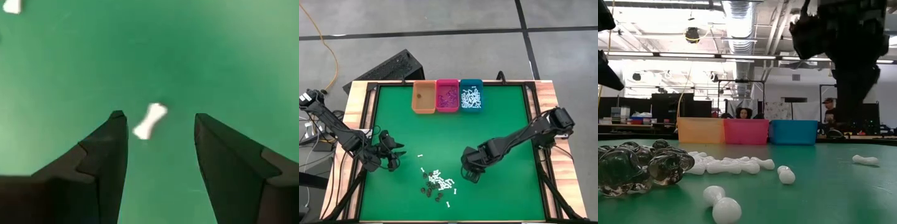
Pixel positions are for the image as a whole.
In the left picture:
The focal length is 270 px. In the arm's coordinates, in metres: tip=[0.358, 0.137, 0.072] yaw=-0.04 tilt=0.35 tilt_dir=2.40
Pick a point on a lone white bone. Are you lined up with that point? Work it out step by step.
Lone white bone: at (151, 120)
Going straight down, the gripper lands at: (181, 92)
Error right in the image ≈ -0.019 m
Error up in the image ≈ -0.021 m
Image right, in the arm's axes = (cos(yaw), sin(yaw)) = (cos(-0.04), sin(-0.04)) = (0.999, -0.040)
Image up, in the arm's axes = (-sin(yaw), cos(yaw)) = (0.040, 0.999)
Move = error right × image right + error up × image up = -0.019 × (0.999, -0.040) + (-0.021) × (0.040, 0.999) = (-0.020, -0.020) m
Goal = tip + move = (0.358, 0.137) + (-0.020, -0.020) = (0.338, 0.117) m
Length of the move = √((-0.020)² + (-0.020)²) = 0.028 m
Lined up (within 0.02 m)? 0.028 ≥ 0.02, so no
